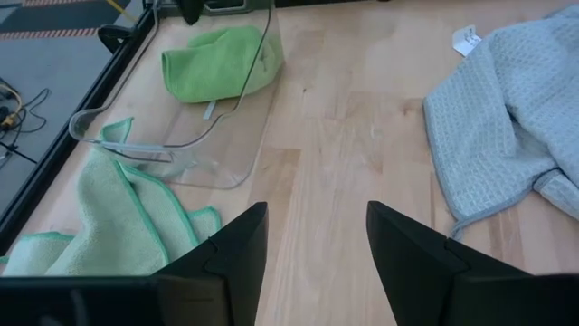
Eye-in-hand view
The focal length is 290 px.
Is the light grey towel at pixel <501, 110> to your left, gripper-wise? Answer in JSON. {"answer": false}
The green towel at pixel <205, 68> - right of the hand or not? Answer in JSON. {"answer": false}
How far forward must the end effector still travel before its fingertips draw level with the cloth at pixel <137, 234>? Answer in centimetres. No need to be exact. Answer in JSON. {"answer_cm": 17}
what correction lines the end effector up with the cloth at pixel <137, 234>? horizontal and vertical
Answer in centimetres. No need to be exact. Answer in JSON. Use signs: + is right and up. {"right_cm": -17, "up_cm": -12}
